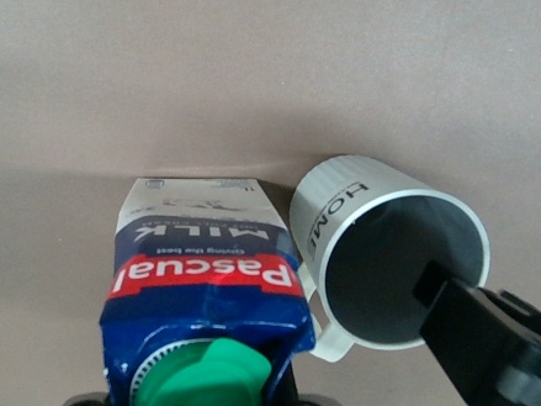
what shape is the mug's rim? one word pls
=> Round
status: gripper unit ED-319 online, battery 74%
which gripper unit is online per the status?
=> The gripper unit online is ED-319.
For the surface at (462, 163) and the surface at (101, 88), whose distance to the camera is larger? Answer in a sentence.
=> For the surface at (462, 163) versus the surface at (101, 88), the deeper object is the surface at (462, 163).
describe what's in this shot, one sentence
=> A blue and white Pascual milk carton with a green cap sits next to a white mug with a dark interior on a plain brownish surface, with black gripper parts at the edge.
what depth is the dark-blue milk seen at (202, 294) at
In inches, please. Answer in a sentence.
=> The dark-blue milk seen at (202, 294) has a depth from the camera of 4.6 inches.
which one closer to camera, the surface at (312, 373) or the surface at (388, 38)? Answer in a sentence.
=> Depth-wise, of the surface at (312, 373) and the surface at (388, 38), the nearer is the surface at (388, 38).
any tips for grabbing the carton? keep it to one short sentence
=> Grip it gently by its sides so you don't crush it, and keep it upright in case it's open.
